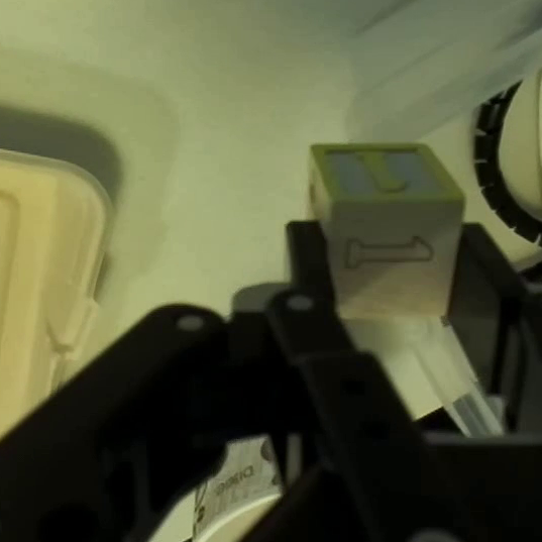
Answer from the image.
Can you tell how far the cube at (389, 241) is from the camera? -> I'd estimate 15.9 cm.
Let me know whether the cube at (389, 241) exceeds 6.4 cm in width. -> No.
